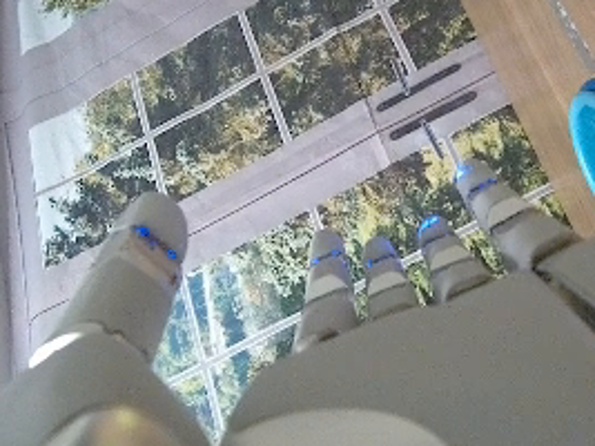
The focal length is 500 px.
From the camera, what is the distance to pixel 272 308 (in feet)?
2.217

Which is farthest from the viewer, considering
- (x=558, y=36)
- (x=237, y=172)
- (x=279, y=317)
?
(x=237, y=172)

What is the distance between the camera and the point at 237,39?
31.65 inches

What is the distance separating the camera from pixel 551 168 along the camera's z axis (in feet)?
1.772

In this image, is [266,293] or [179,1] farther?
[179,1]

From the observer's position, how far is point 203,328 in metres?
0.706

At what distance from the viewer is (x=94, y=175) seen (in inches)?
33.07

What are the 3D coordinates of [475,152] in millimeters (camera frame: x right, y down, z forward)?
(234, -84, 618)

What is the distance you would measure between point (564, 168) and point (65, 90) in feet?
2.643

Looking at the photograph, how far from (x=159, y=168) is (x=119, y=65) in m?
0.205

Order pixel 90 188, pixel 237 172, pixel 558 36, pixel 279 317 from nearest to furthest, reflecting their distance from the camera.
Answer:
pixel 558 36 → pixel 279 317 → pixel 237 172 → pixel 90 188

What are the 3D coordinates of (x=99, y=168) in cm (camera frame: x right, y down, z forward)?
(-30.1, -8.2, 84.1)

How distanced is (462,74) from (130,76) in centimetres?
54.2

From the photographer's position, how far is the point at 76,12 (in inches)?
37.50

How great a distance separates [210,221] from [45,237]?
0.906 ft

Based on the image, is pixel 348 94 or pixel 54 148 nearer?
pixel 348 94

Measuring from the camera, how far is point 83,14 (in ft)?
3.099

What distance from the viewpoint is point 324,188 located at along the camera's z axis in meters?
0.689

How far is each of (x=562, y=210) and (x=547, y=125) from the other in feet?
0.397

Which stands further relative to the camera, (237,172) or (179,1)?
(179,1)

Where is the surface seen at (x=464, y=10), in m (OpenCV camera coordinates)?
(0.237, -0.276, 0.659)

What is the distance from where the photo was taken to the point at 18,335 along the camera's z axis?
2.658 feet

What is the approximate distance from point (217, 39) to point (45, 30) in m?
0.359
